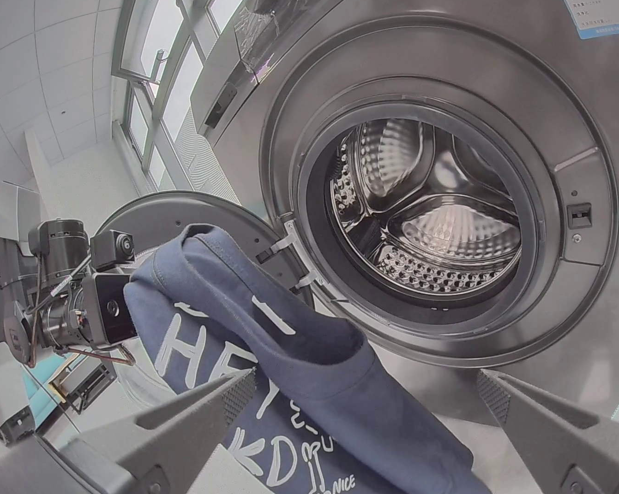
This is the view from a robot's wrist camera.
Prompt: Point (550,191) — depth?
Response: Roughly 0.132 m.

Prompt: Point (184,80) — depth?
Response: Roughly 1.691 m.

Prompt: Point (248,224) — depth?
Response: Roughly 0.383 m.

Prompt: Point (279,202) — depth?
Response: Roughly 0.397 m.

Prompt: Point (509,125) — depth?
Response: Roughly 0.135 m.

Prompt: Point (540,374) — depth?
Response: Roughly 0.202 m.

